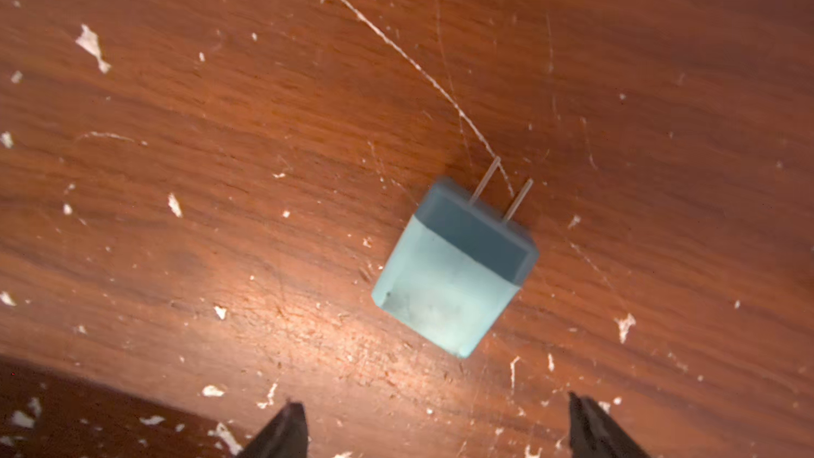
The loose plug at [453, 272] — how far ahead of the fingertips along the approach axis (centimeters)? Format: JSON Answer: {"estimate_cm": 3.6}
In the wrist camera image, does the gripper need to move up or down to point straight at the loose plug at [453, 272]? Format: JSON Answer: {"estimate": "up"}
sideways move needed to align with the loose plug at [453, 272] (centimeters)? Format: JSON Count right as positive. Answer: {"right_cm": 0.9}
